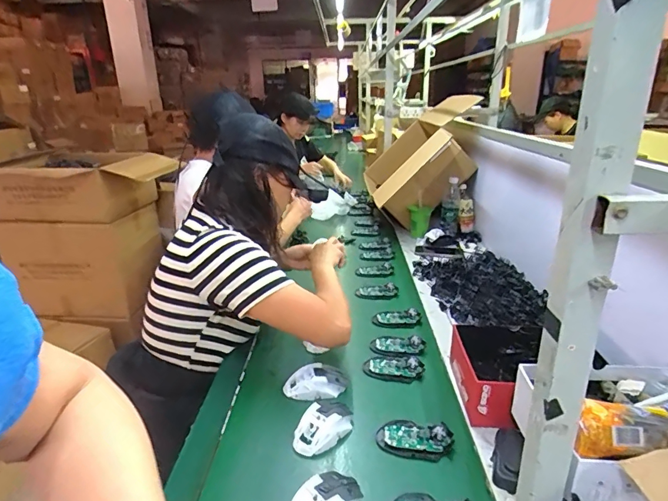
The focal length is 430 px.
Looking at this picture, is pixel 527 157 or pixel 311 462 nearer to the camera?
pixel 311 462

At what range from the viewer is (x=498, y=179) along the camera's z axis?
1374 mm

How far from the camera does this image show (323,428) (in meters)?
0.682

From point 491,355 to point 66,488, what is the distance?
0.743 metres

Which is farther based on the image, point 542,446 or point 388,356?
point 388,356

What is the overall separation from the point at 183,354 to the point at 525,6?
176.6cm

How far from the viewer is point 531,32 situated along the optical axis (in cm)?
164.2

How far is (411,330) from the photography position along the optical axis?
39.03 inches

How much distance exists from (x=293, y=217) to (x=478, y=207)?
65.2 cm

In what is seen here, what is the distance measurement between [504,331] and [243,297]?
50.7cm

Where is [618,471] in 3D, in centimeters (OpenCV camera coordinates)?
(31.2, 24.2, 47.4)

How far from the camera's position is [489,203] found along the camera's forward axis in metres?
1.447

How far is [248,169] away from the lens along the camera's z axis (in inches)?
36.13

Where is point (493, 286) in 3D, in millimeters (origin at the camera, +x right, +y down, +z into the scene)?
(408, 91, 1108)

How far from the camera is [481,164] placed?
148.1 cm

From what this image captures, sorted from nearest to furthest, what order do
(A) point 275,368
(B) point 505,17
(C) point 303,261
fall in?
(A) point 275,368, (C) point 303,261, (B) point 505,17

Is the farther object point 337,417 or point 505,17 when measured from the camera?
point 505,17

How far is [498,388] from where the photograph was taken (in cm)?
68.2

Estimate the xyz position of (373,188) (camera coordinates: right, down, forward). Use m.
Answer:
(0.173, -0.270, 1.883)

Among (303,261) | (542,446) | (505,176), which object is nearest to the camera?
(542,446)

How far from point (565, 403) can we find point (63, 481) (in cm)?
45.2

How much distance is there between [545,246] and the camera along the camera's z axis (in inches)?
44.07

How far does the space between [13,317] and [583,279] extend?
1.455 feet
